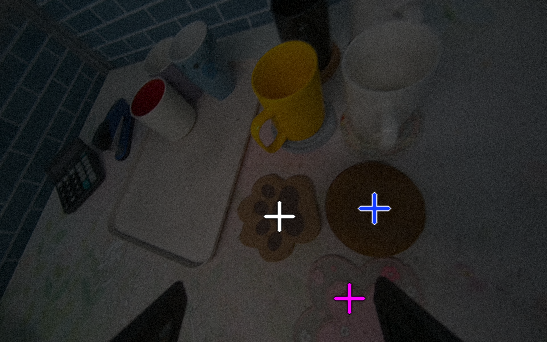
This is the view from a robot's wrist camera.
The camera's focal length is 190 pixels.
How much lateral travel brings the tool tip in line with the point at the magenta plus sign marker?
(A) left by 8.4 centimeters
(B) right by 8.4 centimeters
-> B
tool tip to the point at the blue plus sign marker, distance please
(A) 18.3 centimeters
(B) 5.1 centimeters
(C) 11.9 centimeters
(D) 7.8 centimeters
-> A
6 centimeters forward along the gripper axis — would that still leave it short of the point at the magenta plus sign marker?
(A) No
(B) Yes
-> B
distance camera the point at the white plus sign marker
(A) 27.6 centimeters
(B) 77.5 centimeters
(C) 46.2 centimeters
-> A
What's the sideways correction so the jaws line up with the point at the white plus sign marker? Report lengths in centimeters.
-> right by 0.5 centimeters
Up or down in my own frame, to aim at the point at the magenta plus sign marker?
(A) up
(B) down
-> B
